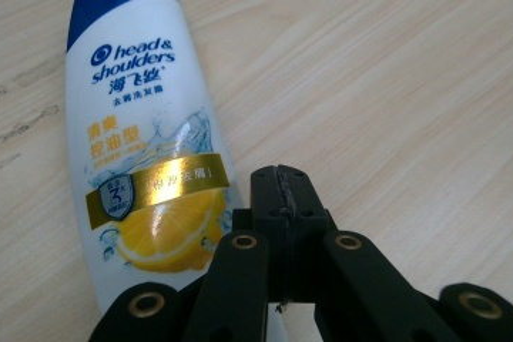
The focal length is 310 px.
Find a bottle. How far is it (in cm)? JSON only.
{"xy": [156, 191], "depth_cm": 10.2}
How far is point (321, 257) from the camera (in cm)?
7.2
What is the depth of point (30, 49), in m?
0.16
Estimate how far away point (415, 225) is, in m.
0.14
